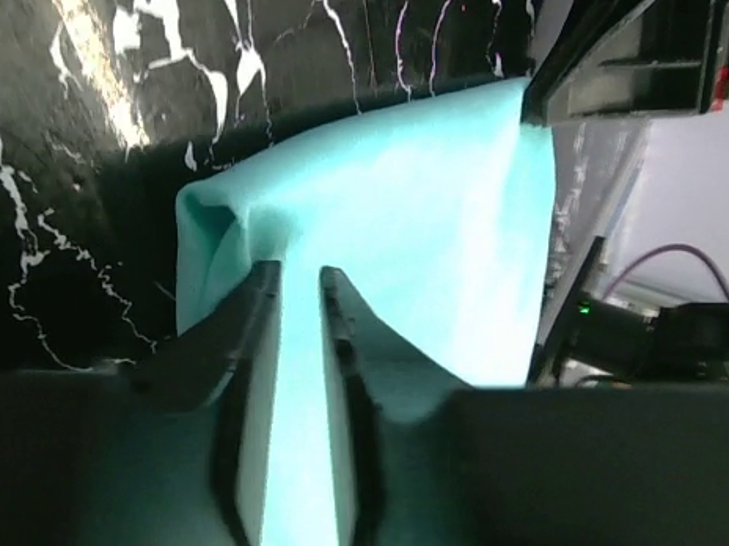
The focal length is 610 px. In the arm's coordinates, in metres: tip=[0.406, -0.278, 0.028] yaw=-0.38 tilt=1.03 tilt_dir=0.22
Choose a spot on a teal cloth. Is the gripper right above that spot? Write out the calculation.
Teal cloth: at (420, 196)
Where the gripper would land: (292, 280)
Error right in the image ≈ 0.063 m
Error up in the image ≈ 0.005 m
Image right, in the arm's axes = (cos(yaw), sin(yaw)) = (cos(-0.38), sin(-0.38)) = (0.929, -0.371)
Image up, in the arm's axes = (-sin(yaw), cos(yaw)) = (0.371, 0.929)
Move = error right × image right + error up × image up = 0.063 × (0.929, -0.371) + 0.005 × (0.371, 0.929) = (0.060, -0.019) m
Target = tip + move = (0.406, -0.278) + (0.060, -0.019) = (0.466, -0.297) m
Length of the move = √(0.060² + (-0.019)²) = 0.063 m
Lined up (within 0.02 m)? 0.063 ≥ 0.02, so no
